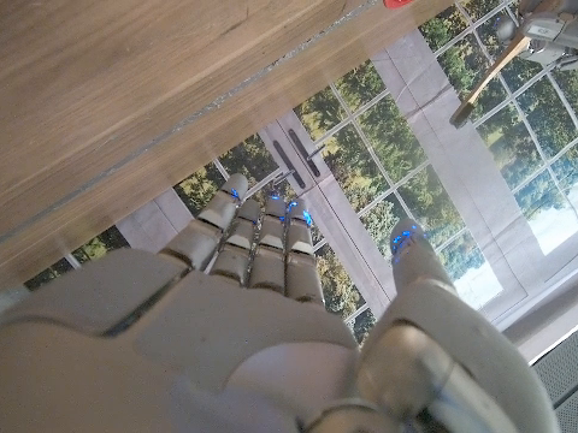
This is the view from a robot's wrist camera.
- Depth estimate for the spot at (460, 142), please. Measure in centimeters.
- 67.9 centimeters
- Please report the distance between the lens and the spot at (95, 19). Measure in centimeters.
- 19.4 centimeters
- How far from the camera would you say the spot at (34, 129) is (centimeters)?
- 25.0 centimeters
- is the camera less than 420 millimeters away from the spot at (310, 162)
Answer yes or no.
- no
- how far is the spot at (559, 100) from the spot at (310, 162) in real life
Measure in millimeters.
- 700 millimeters
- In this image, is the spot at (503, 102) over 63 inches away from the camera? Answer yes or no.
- no
